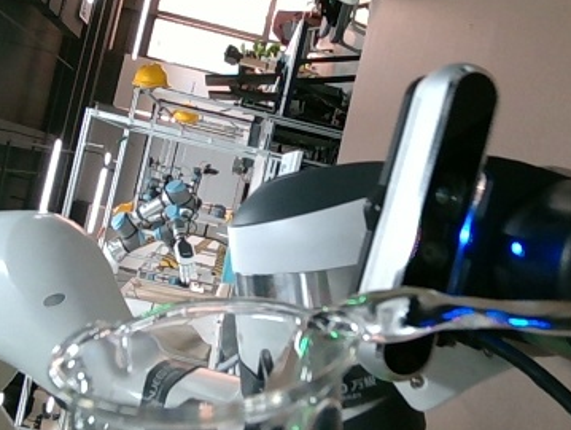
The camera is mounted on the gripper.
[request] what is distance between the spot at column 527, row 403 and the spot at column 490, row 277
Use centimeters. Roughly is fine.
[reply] Roughly 30 centimeters.
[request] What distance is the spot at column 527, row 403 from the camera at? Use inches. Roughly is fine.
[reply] Its depth is about 17 inches.
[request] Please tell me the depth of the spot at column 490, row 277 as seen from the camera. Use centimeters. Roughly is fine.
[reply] I'd say 19 centimeters.
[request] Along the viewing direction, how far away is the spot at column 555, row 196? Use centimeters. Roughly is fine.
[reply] 18 centimeters.
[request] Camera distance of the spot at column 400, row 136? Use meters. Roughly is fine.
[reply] Close to 0.19 meters.
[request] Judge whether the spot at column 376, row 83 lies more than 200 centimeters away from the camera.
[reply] No.
